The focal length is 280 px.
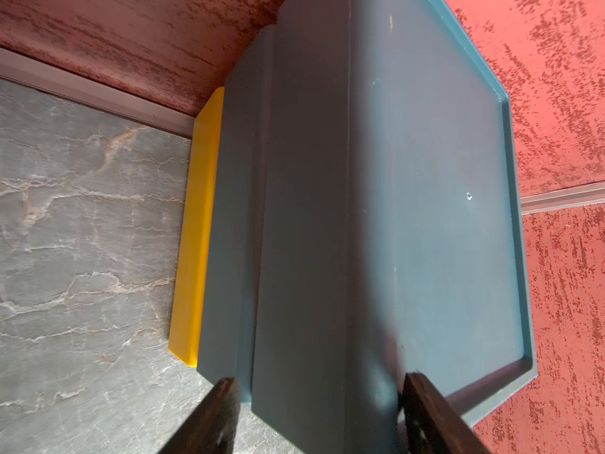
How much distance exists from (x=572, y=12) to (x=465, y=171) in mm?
140

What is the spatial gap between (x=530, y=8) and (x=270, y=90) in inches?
7.11

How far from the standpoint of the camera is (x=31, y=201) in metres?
0.213

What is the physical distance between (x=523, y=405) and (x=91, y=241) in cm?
81.3

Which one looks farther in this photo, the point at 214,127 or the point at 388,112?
the point at 214,127

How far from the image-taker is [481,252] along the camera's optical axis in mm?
153

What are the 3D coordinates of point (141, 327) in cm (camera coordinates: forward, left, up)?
(24.1, 13.4, -7.9)

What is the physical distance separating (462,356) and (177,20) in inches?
10.28

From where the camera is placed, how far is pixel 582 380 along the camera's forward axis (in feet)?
1.642

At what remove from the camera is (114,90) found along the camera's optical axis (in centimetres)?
26.4

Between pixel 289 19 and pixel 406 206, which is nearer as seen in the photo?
pixel 406 206

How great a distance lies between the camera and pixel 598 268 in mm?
501

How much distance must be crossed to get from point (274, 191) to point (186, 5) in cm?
14.4

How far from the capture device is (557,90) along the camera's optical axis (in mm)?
251

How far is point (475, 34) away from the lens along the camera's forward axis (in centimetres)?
19.6

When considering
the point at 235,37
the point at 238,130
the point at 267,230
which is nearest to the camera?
the point at 267,230

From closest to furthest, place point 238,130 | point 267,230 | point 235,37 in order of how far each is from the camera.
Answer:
1. point 267,230
2. point 238,130
3. point 235,37

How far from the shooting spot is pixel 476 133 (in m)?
0.170

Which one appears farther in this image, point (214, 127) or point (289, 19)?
point (214, 127)

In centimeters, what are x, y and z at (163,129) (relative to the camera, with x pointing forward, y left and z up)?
(27.5, 13.1, 8.7)

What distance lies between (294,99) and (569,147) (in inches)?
17.34

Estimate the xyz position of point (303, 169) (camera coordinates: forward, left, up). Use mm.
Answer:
(121, -1, 23)

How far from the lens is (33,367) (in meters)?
0.201
